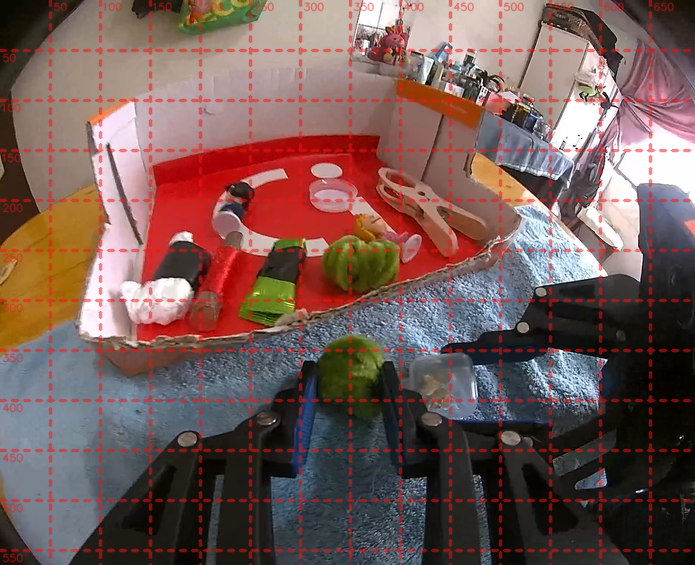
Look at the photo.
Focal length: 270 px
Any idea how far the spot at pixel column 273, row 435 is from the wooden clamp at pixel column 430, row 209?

19.0 centimetres

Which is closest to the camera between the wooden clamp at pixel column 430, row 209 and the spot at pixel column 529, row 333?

the spot at pixel column 529, row 333

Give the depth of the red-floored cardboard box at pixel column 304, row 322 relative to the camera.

10.0 centimetres

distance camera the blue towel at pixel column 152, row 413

9.8 centimetres

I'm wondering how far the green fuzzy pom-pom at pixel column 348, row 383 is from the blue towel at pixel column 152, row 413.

10.1 centimetres

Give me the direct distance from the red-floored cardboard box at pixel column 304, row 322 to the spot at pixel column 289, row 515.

8.8 centimetres

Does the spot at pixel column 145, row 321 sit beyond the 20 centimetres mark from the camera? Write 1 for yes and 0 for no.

0

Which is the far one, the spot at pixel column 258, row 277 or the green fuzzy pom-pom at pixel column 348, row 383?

the spot at pixel column 258, row 277

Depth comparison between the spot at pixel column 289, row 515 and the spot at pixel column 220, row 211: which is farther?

the spot at pixel column 220, row 211

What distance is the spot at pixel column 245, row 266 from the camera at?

16.1 centimetres

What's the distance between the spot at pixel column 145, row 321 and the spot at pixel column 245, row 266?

7.4 centimetres

